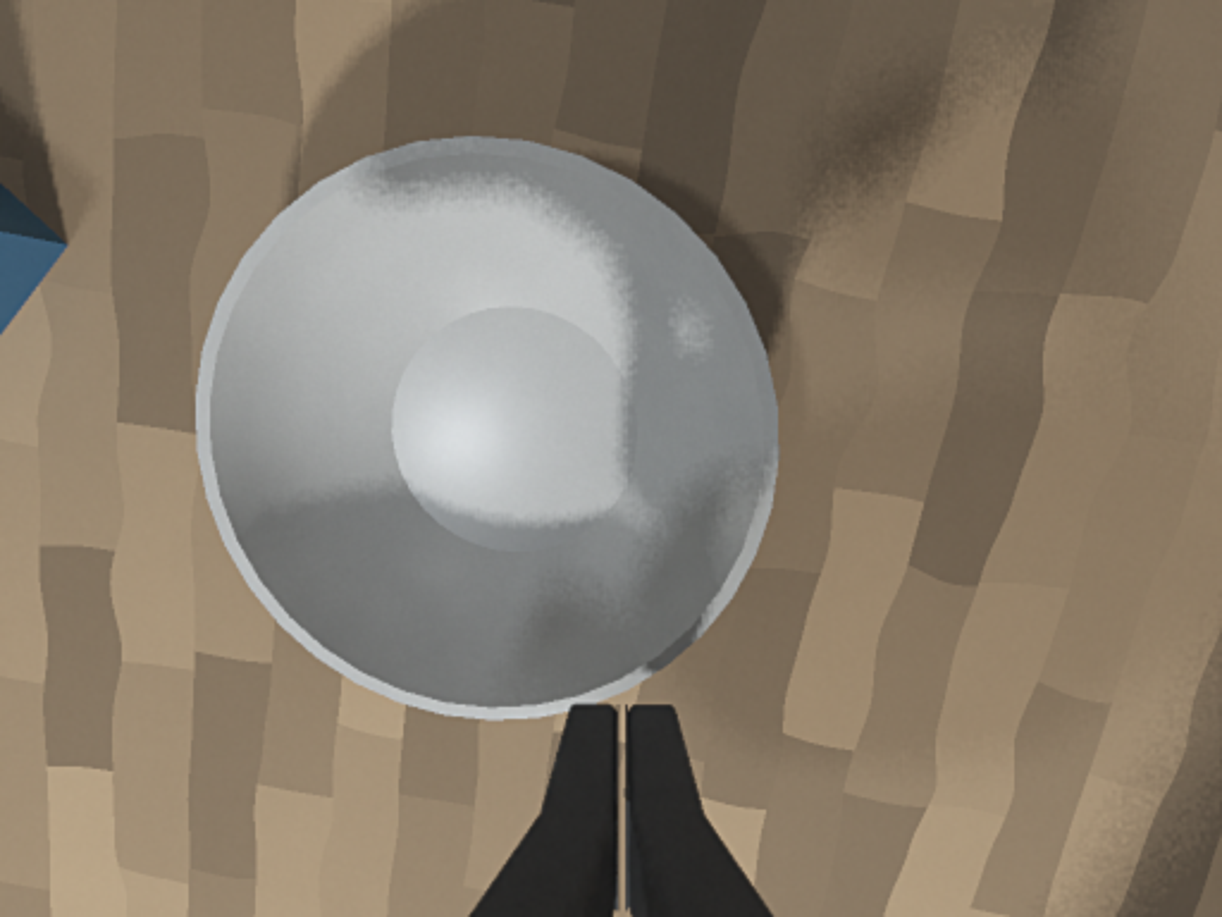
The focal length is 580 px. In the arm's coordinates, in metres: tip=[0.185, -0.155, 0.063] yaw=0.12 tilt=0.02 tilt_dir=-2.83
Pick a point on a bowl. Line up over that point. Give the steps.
Bowl: at (488, 428)
Going straight down, the gripper lands at: (625, 628)
Gap right in the picture: about -0.035 m
Gap up in the picture: about 0.057 m
Picture right, in the arm's axes = (cos(yaw), sin(yaw)) = (cos(0.12), sin(0.12)) = (0.993, 0.120)
Picture up, in the arm's axes = (-sin(yaw), cos(yaw)) = (-0.120, 0.993)
Move = gap right * picture right + gap up * picture up = -0.035 * (0.993, 0.120) + 0.057 * (-0.120, 0.993) = (-0.042, 0.052) m
Goal = tip + move = (0.185, -0.155) + (-0.042, 0.052) = (0.143, -0.103) m
Length of the move = sqrt((-0.042)^2 + 0.052^2) = 0.067 m
Already lined up (within 0.02 m)? 0.067 >= 0.02, so no
